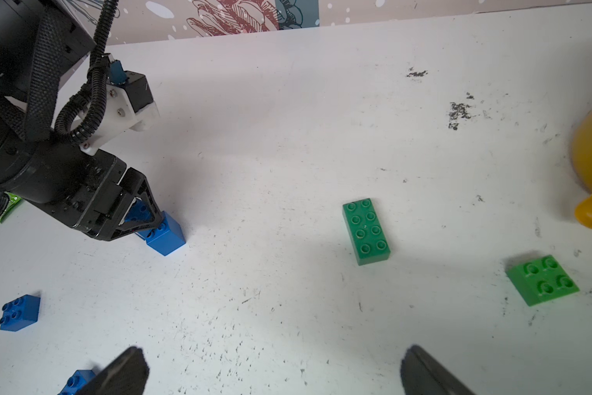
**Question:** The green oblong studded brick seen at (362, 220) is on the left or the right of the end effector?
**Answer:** Right, as far as I can tell.

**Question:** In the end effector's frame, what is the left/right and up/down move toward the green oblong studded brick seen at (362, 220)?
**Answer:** Move 3.7 inches right and 1.9 inches down.

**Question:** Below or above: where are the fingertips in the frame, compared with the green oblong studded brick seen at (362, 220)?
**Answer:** The fingertips appear below the green oblong studded brick seen at (362, 220) in the frame.

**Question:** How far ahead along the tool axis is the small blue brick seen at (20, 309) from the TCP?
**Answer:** 7.1 inches in the pointing direction.

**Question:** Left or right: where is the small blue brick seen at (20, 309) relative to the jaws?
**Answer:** I'd say left.

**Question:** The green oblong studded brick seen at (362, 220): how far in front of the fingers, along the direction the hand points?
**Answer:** 7.5 inches forward.

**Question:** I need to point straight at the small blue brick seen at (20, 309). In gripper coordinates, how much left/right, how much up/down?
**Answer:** It's 12.7 inches left and 6.5 inches down in the gripper's frame.

